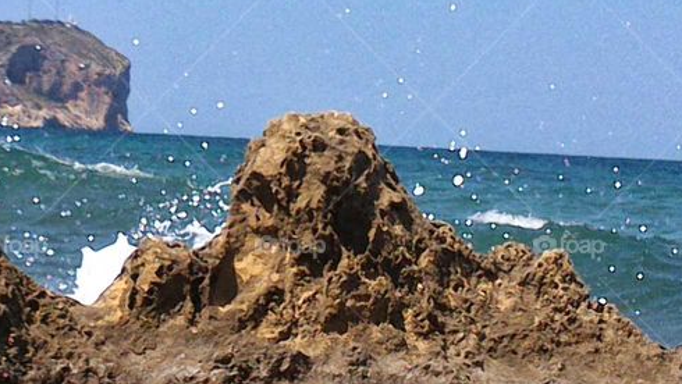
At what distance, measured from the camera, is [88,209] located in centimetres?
1915

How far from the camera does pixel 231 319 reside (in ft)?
28.3

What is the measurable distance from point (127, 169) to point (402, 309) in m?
19.9

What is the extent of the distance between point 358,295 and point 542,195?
22575 millimetres

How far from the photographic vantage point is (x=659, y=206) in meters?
27.8

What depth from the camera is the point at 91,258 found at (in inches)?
542

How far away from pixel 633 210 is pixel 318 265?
63.3 ft

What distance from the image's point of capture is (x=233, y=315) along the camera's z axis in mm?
8627

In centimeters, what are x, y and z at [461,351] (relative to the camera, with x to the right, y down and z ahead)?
(62, 82, 853)

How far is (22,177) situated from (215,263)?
13.8 meters

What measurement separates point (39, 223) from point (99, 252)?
359 cm

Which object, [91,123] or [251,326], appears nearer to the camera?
[251,326]

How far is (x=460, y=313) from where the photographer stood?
8800mm

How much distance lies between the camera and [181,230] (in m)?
18.3

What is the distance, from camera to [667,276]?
1514cm

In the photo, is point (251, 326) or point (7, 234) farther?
point (7, 234)

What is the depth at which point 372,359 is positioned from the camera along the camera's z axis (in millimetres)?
8393

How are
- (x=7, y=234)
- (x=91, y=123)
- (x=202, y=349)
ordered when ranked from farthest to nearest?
1. (x=91, y=123)
2. (x=7, y=234)
3. (x=202, y=349)

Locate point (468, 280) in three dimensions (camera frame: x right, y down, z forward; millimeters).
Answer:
(688, 478, 9023)

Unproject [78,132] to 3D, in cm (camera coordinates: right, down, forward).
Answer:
(-1146, -259, 7219)

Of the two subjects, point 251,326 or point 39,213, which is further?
point 39,213

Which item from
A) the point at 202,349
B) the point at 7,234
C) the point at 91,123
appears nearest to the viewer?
the point at 202,349

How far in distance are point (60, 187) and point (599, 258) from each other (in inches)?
314
